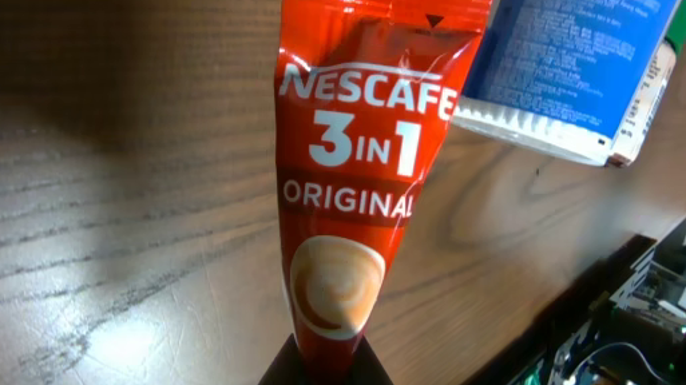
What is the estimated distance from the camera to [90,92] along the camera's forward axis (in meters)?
0.114

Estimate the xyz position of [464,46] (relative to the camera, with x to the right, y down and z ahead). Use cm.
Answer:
(1.9, -2.2, 6.8)

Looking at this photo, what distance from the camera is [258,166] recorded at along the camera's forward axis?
158 millimetres

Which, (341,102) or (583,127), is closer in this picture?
(341,102)

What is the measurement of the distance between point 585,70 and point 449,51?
0.378 feet

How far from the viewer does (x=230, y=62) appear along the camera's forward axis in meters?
0.138

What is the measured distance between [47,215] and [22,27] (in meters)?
0.049

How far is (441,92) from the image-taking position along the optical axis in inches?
2.65

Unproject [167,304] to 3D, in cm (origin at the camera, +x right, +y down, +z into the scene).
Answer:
(-6.2, 3.9, 14.9)

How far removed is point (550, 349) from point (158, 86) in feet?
1.338

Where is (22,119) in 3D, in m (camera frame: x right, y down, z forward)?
(-0.081, -0.018, 0.105)

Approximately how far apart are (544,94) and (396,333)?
0.159 meters

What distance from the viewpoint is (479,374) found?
1.196 feet

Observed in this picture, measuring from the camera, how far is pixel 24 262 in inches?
4.52

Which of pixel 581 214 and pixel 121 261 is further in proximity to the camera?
pixel 581 214

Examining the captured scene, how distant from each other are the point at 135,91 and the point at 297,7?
7.7 cm

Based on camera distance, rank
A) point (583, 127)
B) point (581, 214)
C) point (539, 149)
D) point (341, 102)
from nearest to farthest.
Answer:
point (341, 102) < point (583, 127) < point (539, 149) < point (581, 214)

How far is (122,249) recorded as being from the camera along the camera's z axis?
132 millimetres

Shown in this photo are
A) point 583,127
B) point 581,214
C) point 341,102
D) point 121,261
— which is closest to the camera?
point 341,102

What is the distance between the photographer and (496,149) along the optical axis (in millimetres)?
270

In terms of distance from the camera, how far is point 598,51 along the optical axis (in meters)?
0.156

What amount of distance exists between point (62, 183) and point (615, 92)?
185mm

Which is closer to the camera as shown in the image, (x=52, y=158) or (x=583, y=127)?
(x=52, y=158)
